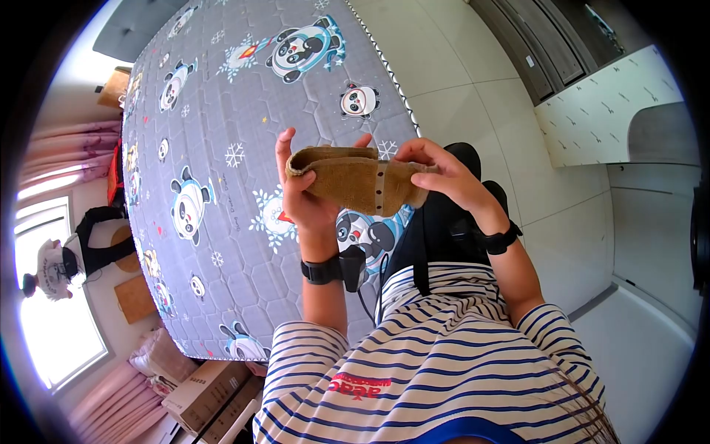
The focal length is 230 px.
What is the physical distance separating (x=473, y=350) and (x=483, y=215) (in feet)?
0.57

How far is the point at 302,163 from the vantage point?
21.9 centimetres

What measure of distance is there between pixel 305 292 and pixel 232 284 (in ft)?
1.70

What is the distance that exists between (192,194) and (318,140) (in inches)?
21.07

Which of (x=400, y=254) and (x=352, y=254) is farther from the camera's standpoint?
(x=400, y=254)

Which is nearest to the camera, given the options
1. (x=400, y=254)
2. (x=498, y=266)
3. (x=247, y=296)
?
(x=498, y=266)

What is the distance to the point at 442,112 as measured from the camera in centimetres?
226.9

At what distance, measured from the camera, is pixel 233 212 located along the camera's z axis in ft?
2.13

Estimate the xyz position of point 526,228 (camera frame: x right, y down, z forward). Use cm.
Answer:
(85.4, -4.9, 95.8)

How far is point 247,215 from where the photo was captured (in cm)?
64.2

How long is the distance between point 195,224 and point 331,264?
27.30 inches

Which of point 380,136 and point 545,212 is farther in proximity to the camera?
point 545,212

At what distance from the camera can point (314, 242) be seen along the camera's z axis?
30.5 cm

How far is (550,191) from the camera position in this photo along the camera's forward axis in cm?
88.7

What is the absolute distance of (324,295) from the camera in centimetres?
34.2

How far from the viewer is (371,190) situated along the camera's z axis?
0.28 m

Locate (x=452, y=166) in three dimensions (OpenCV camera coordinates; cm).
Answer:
(10.9, -8.6, 25.1)

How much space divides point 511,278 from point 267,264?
64.0 centimetres

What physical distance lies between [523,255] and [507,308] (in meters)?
0.11

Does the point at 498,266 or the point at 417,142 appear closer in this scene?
the point at 417,142

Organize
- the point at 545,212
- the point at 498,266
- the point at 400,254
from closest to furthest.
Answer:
the point at 498,266
the point at 400,254
the point at 545,212

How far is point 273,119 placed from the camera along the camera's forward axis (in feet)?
1.87

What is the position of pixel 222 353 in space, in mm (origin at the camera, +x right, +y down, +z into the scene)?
(-633, 522, 788)
